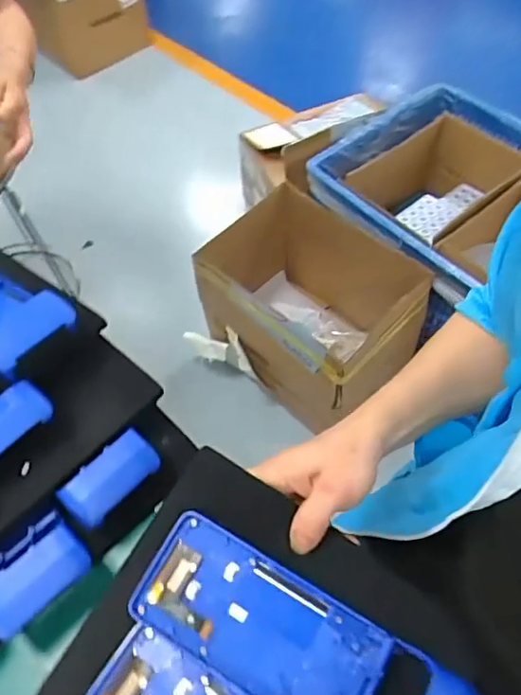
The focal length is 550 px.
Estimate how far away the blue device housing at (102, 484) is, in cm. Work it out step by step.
Opposite edges: (70, 515), (148, 442)
Physical size ≈ 8.9 cm
Size in the image = √((148 − 70)² + (515 − 442)²) = 107 px
Distance = focal length × physical size ÷ size in the image = 550 × 8.9 ÷ 107 = 45.7 cm
